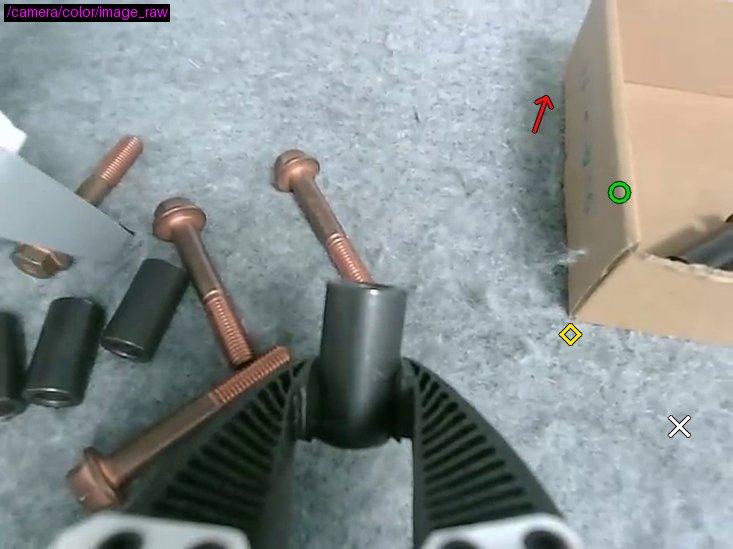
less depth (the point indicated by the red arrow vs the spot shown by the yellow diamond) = the spot shown by the yellow diamond
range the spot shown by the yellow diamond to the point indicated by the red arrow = 0.137 m
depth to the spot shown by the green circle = 0.172 m
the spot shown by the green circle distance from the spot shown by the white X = 0.084 m
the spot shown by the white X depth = 0.180 m
